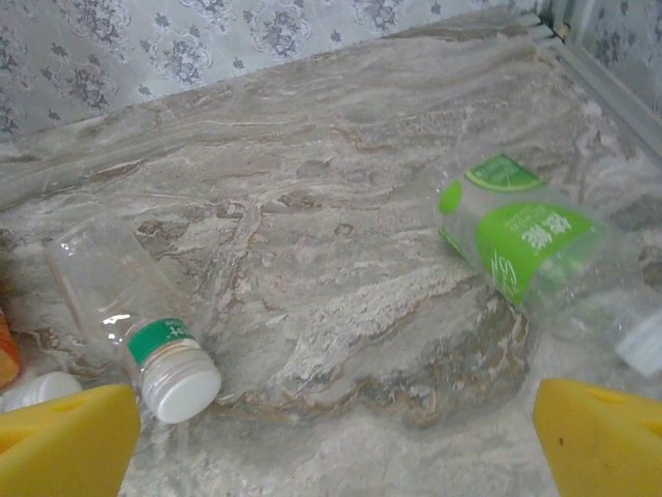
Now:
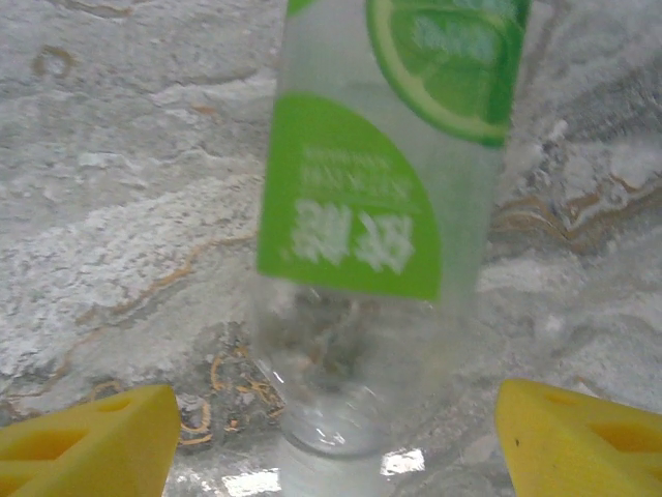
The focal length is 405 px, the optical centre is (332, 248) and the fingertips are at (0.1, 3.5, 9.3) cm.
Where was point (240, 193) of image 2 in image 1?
[440, 272]
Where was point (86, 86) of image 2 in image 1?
[359, 236]
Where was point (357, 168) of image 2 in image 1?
[523, 214]
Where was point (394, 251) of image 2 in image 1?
[562, 222]
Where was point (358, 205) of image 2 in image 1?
[537, 221]
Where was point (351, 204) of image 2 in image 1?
[535, 223]
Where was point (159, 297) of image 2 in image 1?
[398, 327]
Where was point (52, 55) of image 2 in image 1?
[343, 226]
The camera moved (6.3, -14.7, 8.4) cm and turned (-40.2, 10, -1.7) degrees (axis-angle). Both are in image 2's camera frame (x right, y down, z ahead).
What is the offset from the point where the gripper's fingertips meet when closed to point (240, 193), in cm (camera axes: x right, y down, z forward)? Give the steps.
Same point in image 1: (440, 272)
Lens distortion: small
Corrected for the turn = (440, 272) rotated by (40.2, -10, 1.7) degrees = (384, -47)
Shift in y = -47 - 193 = -240 px
Pixels from centre = -47 - 248 = -295 px
Depth = (focal length * move down - pixels from centre * move ahead) / shift = (405 * (-14.7) - (-295) * 8.4) / (-240) = (-5953.5 - (-2478)) / (-240) = -3475.5 / (-240) = 14.5 cm
Right of the camera = (x - centre x) * depth / focal length = (240 - 332) * 14.5 / 405 = -3.3 cm
Down from the camera = (y - centre y) * depth / focal length = (193 - 248) * 14.5 / 405 = -2.0 cm
Offset = (right, down, depth) - fingertips = (-3.3, -2.0, 14.5) - (0.1, 3.5, 9.3) = (-3.4, -5.5, 5.2) cm
Between the fingers? no
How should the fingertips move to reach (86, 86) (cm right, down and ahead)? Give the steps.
Same point in image 1: (359, 236)
Lens distortion: small
Corrected for the turn = (359, 236) rotated by (40.2, -10, 1.7) degrees = (288, -117)
Shift in y = -117 - 86 = -203 px
Pixels from centre = -117 - 248 = -365 px
Depth = (focal length * move down - pixels from centre * move ahead) / shift = (405 * (-14.7) - (-365) * 8.4) / (-203) = (-5953.5 - (-3066)) / (-203) = -2887.5 / (-203) = 14.2 cm
Right of the camera = (x - centre x) * depth / focal length = (86 - 332) * 14.2 / 405 = -8.6 cm
Down from the camera = (y - centre y) * depth / focal length = (86 - 248) * 14.2 / 405 = -5.7 cm
Offset = (right, down, depth) - fingertips = (-8.6, -5.7, 14.2) - (0.1, 3.5, 9.3) = (-8.7, -9.2, 4.9) cm
Between the fingers? no
